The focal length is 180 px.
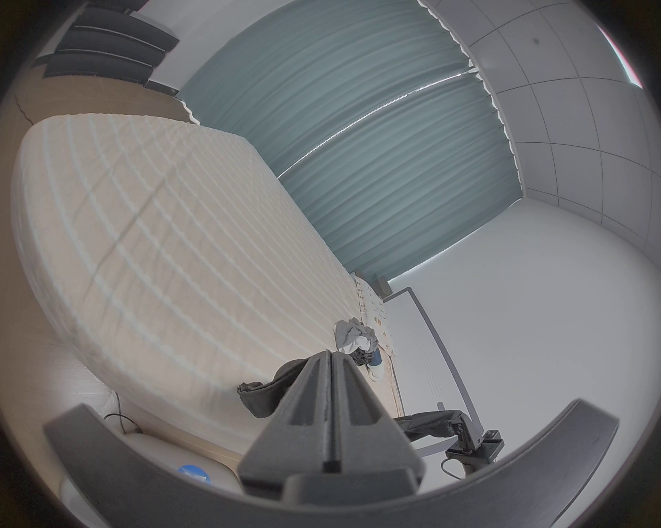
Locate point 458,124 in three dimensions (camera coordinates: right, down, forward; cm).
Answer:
(132.2, -143.2, 128.5)

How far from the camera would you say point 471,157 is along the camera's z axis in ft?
4.699

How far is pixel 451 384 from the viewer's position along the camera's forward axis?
875mm

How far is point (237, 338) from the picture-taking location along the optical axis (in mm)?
371

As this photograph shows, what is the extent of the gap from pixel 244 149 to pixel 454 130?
1960mm

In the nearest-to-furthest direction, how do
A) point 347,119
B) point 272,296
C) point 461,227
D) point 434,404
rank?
point 272,296
point 434,404
point 347,119
point 461,227

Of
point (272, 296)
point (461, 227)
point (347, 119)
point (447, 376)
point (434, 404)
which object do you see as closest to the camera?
point (272, 296)

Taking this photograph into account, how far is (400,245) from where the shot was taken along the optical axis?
194.9 centimetres

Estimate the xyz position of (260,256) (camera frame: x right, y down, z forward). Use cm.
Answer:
(-25.3, -2.6, 62.6)

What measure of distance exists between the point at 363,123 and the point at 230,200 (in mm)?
1474

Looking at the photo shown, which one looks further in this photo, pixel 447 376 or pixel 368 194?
pixel 368 194

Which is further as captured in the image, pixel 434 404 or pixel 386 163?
pixel 386 163

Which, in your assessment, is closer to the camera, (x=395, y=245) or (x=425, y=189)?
(x=425, y=189)

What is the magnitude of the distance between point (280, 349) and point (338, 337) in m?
0.371

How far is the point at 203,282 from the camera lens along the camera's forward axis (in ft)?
1.196

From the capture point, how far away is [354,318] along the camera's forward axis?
1056 mm

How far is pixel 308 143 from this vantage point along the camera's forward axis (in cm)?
147.7

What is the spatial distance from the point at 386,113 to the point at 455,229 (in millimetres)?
1469

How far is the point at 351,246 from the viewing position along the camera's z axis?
196.8cm

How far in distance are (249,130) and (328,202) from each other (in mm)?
1091

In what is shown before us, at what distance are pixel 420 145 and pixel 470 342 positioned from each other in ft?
5.853

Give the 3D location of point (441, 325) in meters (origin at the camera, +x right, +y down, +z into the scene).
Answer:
(0.914, 0.503, 1.278)

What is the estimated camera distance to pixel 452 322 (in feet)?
4.045
